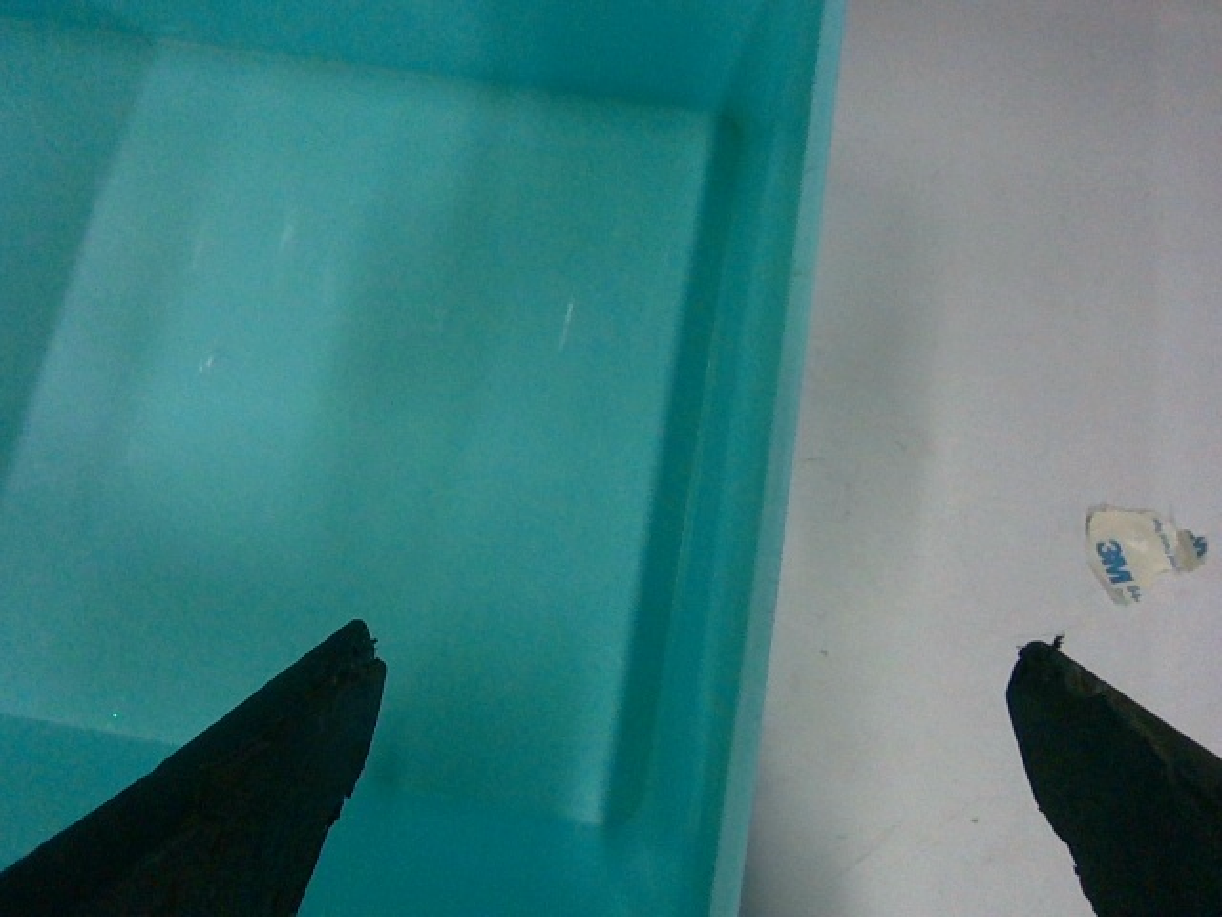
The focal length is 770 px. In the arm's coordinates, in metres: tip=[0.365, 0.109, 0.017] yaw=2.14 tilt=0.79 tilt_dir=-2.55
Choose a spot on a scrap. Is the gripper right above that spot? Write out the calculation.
Scrap: pixel (1140, 549)
Where the gripper would land: (670, 663)
Gap right in the picture ≈ 0.135 m
Gap up in the picture ≈ 0.035 m
Picture right, in the arm's axes = (cos(yaw), sin(yaw)) = (cos(2.14), sin(2.14)) = (-0.539, 0.842)
Picture up, in the arm's axes = (-sin(yaw), cos(yaw)) = (-0.842, -0.539)
Move = gap right × picture right + gap up × picture up = 0.135 × (-0.539, 0.842) + 0.035 × (-0.842, -0.539) = (-0.102, 0.095) m
Goal = tip + move = (0.365, 0.109) + (-0.102, 0.095) = (0.263, 0.204) m
Length of the move = √((-0.102)² + 0.095²) = 0.139 m
Lined up (within 0.02 m)? 0.139 ≥ 0.02, so no
